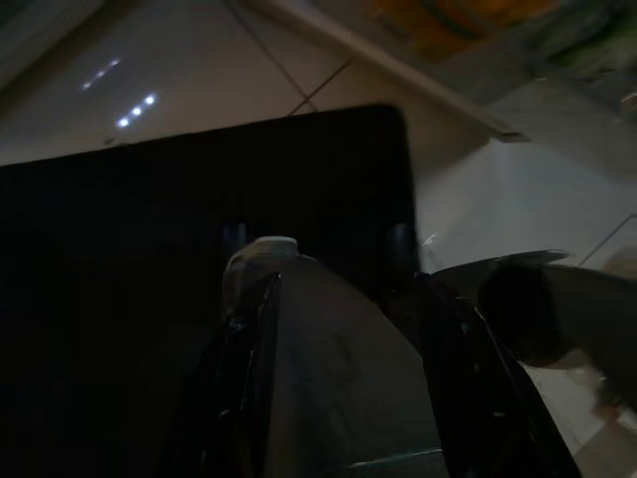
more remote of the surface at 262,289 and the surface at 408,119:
The surface at 408,119.
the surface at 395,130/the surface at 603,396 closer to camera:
The surface at 395,130.
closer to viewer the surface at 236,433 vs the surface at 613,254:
The surface at 236,433.
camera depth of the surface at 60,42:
487 mm.
